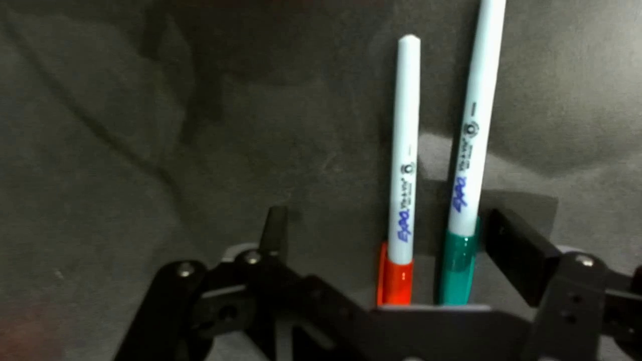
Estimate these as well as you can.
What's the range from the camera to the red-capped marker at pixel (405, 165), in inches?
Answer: 5.8 in, roughly.
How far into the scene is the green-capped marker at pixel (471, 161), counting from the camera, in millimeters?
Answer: 144 mm.
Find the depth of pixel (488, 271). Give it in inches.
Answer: Depth: 6.7 in.
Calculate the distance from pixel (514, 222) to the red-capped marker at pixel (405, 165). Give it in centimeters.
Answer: 4.7 cm
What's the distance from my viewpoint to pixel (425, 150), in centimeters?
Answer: I'd estimate 15.5 cm.
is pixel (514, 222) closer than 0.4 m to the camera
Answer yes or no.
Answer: yes
